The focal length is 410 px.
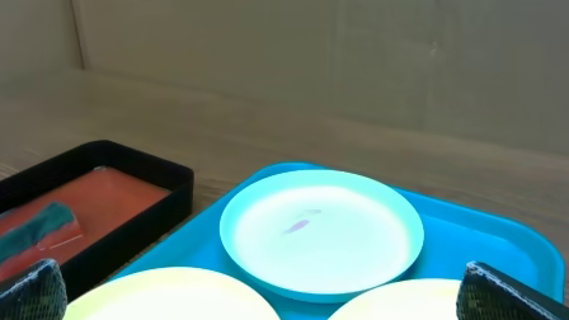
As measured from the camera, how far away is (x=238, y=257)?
1.205ft

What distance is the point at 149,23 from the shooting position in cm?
82.0

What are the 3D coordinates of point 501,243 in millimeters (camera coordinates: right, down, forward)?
(196, 75, 391)

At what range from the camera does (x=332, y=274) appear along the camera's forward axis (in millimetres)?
354

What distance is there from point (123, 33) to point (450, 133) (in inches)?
27.32

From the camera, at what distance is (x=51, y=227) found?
0.39 m

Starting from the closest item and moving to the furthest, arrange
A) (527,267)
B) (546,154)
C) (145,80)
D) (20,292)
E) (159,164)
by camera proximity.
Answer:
(20,292) → (527,267) → (159,164) → (546,154) → (145,80)

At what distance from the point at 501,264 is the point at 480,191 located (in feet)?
0.41

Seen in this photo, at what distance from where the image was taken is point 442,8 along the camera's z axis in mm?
541

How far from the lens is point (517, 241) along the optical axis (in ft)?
1.28

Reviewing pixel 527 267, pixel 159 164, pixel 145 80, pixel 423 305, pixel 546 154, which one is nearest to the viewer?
pixel 423 305

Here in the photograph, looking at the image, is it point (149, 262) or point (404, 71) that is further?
point (404, 71)

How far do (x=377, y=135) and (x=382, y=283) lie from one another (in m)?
0.31

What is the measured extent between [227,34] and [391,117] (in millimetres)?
326

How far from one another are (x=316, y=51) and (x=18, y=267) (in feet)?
1.63

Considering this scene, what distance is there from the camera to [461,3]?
1.731 ft

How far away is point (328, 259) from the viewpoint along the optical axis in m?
0.37

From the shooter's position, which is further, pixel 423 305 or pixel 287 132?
pixel 287 132

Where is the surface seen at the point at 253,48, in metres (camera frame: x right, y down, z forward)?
(-0.056, -0.197, 0.717)

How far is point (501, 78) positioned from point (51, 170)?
1.880 ft

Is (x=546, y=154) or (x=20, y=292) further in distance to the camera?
(x=546, y=154)

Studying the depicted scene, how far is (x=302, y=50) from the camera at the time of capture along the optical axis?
0.67 metres

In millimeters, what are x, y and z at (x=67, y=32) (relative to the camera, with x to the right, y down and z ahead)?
(-534, -314, 961)
